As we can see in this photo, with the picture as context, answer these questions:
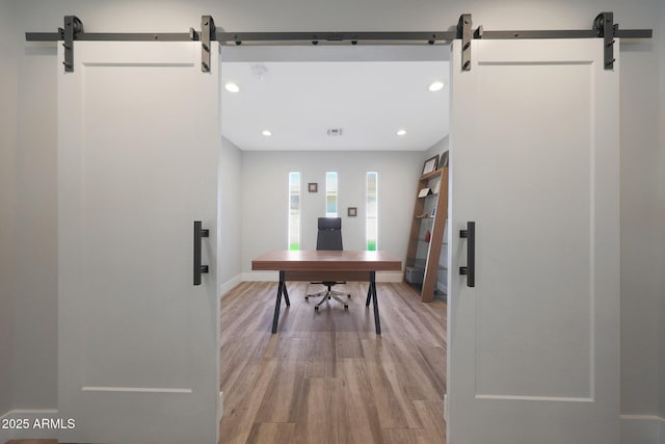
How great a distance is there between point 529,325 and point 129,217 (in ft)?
6.74

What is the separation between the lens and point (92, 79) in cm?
121

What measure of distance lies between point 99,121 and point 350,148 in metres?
3.69

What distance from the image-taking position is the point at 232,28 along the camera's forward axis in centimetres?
127

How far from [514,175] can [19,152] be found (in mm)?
2546

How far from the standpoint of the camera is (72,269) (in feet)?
3.92

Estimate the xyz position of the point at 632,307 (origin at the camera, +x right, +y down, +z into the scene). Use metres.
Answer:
(1.52, 0.43, 1.22)

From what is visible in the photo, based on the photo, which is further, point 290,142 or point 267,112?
point 290,142

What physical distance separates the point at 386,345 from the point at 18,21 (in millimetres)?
3216

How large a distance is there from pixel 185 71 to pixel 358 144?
10.9ft

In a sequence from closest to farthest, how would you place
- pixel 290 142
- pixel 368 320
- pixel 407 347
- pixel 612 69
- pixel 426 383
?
pixel 612 69, pixel 426 383, pixel 407 347, pixel 368 320, pixel 290 142

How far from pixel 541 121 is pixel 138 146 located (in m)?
2.00

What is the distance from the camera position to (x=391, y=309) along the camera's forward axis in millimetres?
3203

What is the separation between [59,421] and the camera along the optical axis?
120 cm

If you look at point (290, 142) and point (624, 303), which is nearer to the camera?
point (624, 303)

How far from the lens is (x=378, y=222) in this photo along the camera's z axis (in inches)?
185

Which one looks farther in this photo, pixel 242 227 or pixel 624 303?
pixel 242 227

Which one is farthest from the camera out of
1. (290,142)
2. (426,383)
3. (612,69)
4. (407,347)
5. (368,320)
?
(290,142)

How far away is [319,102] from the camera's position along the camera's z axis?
2.70 meters

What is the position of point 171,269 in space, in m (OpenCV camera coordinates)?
(-0.81, 0.24, 1.21)

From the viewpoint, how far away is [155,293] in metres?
1.21

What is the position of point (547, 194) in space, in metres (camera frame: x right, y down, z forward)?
(1.05, -0.13, 1.17)

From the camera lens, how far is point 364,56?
4.42ft
